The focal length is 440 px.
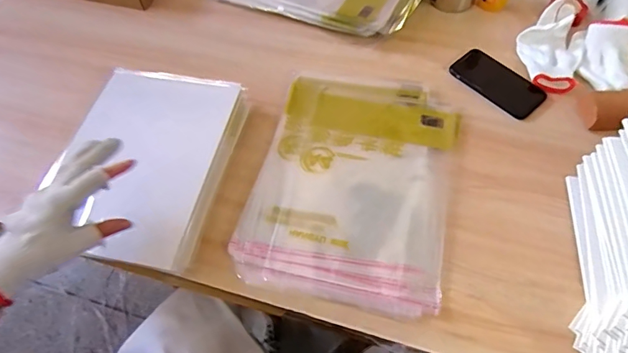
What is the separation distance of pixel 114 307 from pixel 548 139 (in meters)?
1.215

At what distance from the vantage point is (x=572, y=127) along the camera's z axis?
2.209ft

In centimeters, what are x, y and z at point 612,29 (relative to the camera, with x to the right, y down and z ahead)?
(49.5, -24.4, 73.0)

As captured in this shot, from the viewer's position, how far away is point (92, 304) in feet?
4.221

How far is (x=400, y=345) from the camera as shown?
0.519 m

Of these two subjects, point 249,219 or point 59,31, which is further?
point 59,31

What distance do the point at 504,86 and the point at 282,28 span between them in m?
0.390

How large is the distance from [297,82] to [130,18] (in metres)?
0.359

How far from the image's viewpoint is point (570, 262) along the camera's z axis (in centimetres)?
56.8

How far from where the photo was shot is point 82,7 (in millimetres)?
831

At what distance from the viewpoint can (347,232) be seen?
585 mm

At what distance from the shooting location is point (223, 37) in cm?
78.2

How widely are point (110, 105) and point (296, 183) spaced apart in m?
0.270

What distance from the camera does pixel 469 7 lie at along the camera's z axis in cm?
81.9

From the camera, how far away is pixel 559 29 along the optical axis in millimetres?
759

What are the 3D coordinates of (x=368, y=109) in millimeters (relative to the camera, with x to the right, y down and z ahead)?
(86, -105, 693)

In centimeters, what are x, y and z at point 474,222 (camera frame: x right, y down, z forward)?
(21.8, 6.2, 59.8)

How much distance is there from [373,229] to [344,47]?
336 millimetres

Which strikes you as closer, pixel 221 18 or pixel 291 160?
pixel 291 160

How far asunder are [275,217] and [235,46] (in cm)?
34.3

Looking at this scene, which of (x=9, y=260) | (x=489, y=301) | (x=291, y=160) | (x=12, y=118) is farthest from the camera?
(x=12, y=118)

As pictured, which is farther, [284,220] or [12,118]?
[12,118]

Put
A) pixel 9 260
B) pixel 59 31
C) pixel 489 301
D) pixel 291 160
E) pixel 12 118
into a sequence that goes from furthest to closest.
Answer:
pixel 59 31
pixel 12 118
pixel 291 160
pixel 489 301
pixel 9 260
